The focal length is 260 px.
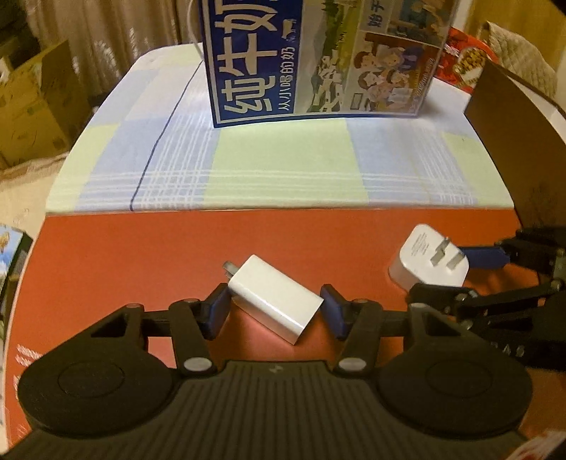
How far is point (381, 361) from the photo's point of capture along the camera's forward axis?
0.151 m

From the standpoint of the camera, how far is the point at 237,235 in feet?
0.688

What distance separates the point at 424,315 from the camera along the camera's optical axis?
0.266 ft

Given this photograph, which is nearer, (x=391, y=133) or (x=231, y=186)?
(x=231, y=186)

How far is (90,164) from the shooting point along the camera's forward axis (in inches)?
9.92

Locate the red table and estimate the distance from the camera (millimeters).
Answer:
[177, 248], 202 millimeters

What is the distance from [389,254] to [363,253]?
23 mm

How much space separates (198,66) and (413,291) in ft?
1.469

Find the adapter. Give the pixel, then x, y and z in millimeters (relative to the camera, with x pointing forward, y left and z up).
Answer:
(428,258), at (170, -113, -25)

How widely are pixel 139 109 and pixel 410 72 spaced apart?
0.357 m

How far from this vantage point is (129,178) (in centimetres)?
24.0

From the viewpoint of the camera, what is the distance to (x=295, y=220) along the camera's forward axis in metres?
0.219

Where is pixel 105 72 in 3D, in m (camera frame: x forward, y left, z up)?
(1.114, 0.991, 0.891)

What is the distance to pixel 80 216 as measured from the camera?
21.6cm

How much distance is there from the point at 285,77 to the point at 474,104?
1.067 ft

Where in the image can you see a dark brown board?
(513,142)

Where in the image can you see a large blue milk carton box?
[318, 60]

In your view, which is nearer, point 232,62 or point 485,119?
point 232,62

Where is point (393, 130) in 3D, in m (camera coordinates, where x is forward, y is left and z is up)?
(0.294, -0.148, 0.118)

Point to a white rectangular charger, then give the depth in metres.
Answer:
(274, 299), 0.135 metres

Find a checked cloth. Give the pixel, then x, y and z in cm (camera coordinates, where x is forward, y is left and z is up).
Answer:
(283,163), at (25.3, -0.8, 6.0)

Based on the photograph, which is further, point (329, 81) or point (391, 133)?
point (391, 133)

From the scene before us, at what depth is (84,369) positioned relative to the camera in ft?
0.154
